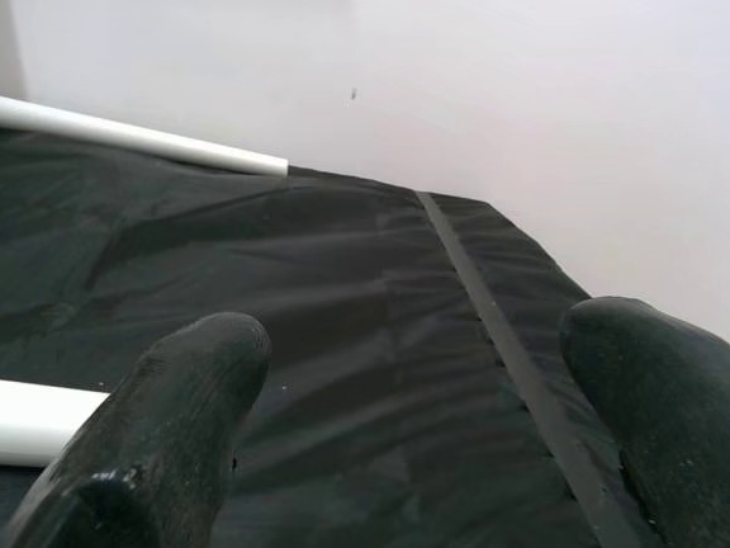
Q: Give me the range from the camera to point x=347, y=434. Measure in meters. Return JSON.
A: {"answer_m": 0.227}
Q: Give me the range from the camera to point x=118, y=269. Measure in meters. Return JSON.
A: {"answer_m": 0.326}
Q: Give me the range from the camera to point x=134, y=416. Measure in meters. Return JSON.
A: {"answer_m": 0.064}
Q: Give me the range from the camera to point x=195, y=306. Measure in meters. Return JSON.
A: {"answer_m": 0.303}
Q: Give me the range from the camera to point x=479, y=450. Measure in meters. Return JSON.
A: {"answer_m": 0.239}
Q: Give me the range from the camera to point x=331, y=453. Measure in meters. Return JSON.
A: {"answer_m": 0.213}
